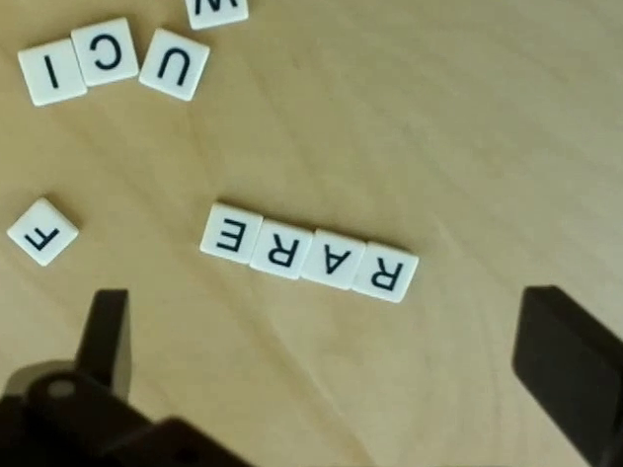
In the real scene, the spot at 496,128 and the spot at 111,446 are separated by 19.0 centimetres, point to point.
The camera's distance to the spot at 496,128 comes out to 25.1 centimetres.
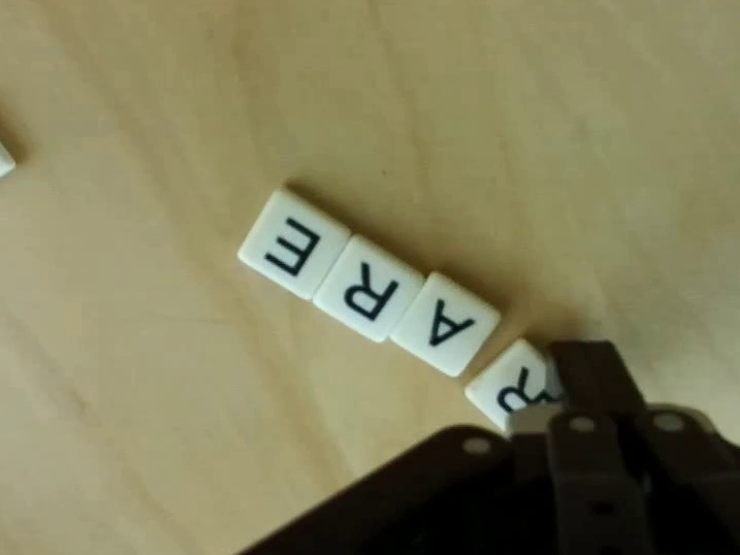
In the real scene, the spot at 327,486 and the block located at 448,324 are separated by 5.4 centimetres, point to point.
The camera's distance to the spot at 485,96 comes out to 15.1 centimetres.
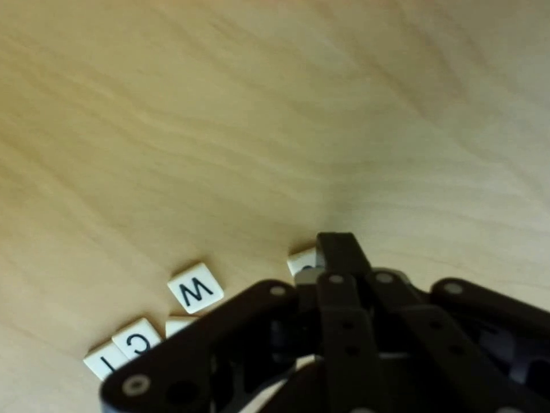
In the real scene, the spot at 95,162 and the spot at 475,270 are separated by 16.4 centimetres, point to point.
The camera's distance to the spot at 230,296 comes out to 18.6 centimetres.
